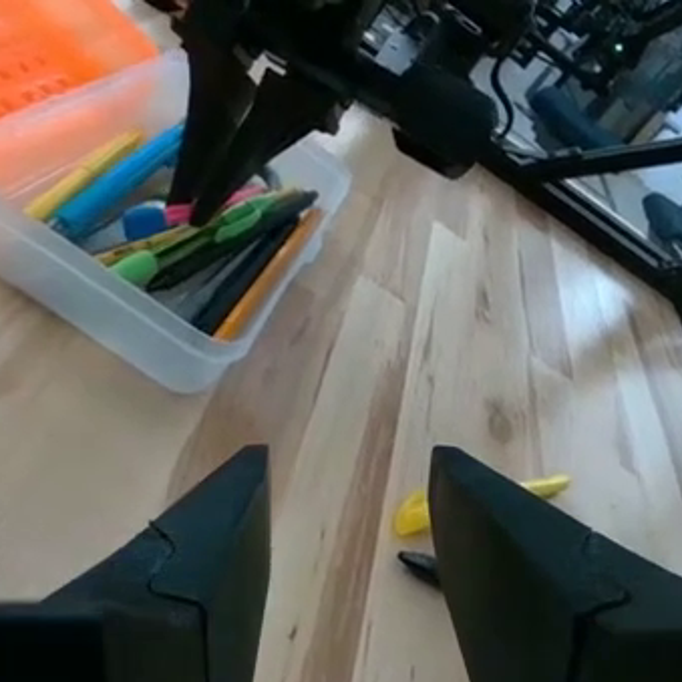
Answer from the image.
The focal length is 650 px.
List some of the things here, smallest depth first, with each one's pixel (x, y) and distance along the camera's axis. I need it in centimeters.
1. blue marker: [87, 210], 28.5 cm
2. orange pencil: [258, 292], 30.7 cm
3. yellow marker: [99, 161], 30.8 cm
4. office chair: [558, 121], 327.1 cm

